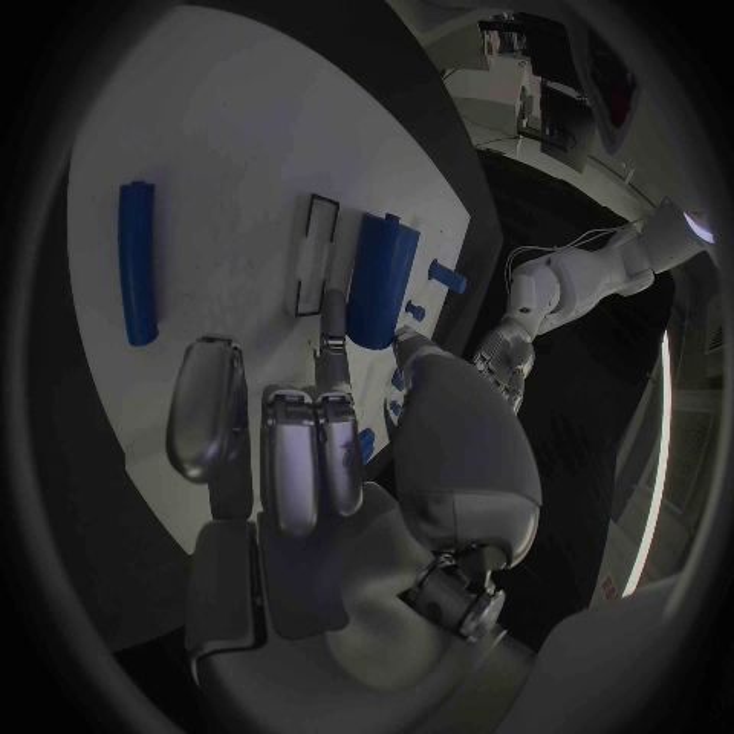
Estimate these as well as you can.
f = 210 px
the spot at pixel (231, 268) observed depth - 3 inches
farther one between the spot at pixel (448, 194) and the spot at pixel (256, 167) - the spot at pixel (448, 194)
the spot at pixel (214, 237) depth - 3 inches
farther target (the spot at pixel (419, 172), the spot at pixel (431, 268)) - the spot at pixel (431, 268)
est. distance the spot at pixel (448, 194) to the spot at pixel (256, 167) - 8 inches
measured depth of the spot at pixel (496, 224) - 16 inches
